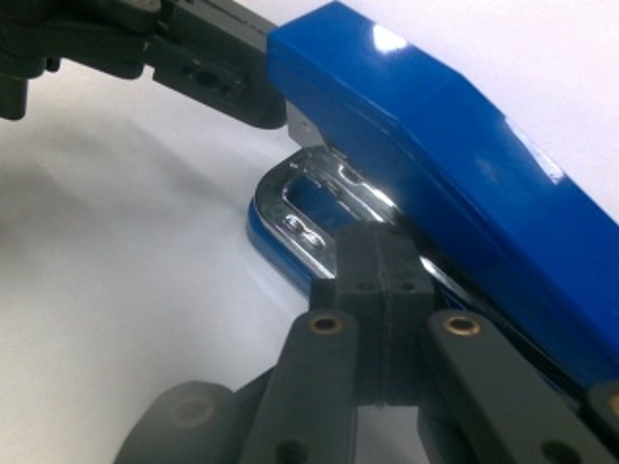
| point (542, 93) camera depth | 170mm. |
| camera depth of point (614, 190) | 137mm. |
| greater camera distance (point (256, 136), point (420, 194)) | Point (256, 136). |
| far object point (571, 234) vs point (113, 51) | Point (113, 51). |
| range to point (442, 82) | 86mm. |
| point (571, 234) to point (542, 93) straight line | 122mm. |
